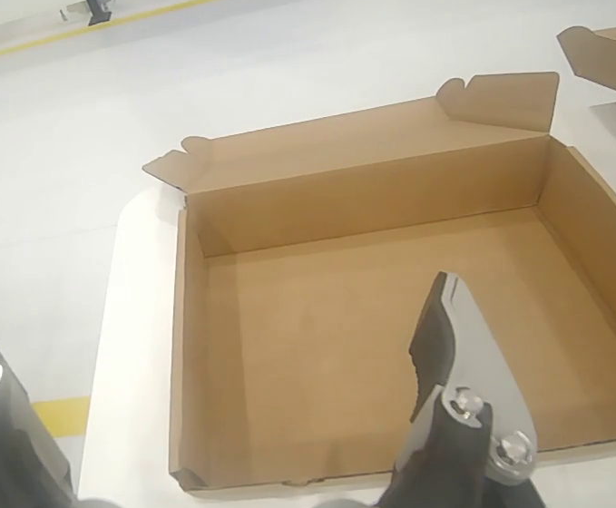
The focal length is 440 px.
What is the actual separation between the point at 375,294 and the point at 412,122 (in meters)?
0.29

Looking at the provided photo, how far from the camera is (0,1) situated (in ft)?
8.16

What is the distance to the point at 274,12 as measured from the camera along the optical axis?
244.9 centimetres

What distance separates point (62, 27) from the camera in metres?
2.73

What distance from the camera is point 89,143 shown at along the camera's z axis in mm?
1853

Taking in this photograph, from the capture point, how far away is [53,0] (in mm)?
2591

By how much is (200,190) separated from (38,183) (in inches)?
67.81

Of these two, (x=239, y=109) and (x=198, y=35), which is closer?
(x=239, y=109)

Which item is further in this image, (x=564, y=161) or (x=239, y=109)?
(x=239, y=109)

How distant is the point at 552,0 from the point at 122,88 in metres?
2.12

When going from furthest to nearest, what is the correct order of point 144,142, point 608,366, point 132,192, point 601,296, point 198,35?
point 198,35 → point 144,142 → point 132,192 → point 601,296 → point 608,366

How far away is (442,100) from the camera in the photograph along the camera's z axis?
61.8 cm

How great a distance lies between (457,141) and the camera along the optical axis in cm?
40.9

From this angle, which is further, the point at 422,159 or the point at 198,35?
the point at 198,35

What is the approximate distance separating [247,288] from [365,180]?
139 millimetres

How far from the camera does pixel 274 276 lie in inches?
15.44

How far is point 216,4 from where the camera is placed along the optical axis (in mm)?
2618

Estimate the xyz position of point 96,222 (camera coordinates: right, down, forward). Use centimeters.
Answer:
(-79.4, -12.0, 153.6)

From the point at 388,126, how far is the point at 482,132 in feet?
0.47

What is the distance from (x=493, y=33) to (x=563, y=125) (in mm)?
1836

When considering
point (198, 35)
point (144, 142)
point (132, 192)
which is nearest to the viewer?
point (132, 192)

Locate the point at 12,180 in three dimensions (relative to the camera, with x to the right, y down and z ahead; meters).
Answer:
(-1.317, -0.332, 1.735)

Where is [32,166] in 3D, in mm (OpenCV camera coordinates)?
(-1252, -406, 1790)
